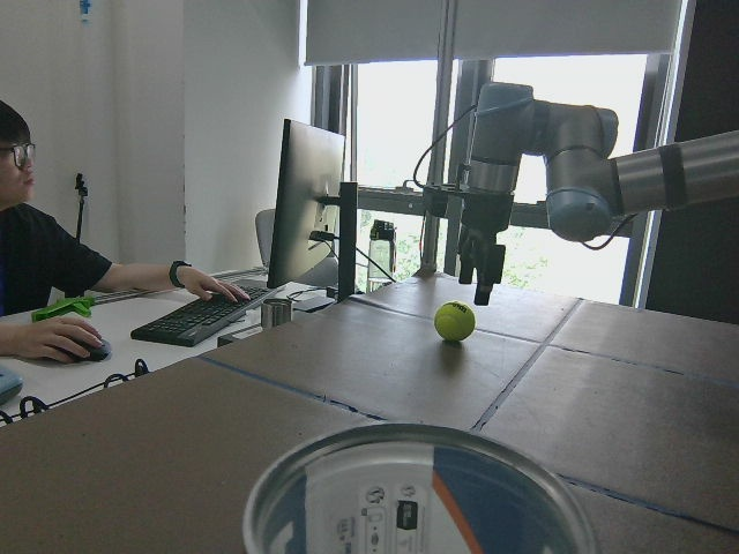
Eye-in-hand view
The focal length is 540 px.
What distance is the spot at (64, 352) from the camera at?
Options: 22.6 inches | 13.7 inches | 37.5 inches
37.5 inches

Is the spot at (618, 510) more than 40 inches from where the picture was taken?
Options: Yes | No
No

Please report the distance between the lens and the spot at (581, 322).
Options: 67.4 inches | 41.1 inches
41.1 inches

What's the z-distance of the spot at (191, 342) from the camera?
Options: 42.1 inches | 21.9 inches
42.1 inches

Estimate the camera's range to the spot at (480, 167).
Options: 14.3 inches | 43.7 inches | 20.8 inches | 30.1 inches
30.1 inches

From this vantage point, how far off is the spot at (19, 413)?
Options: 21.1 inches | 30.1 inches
30.1 inches

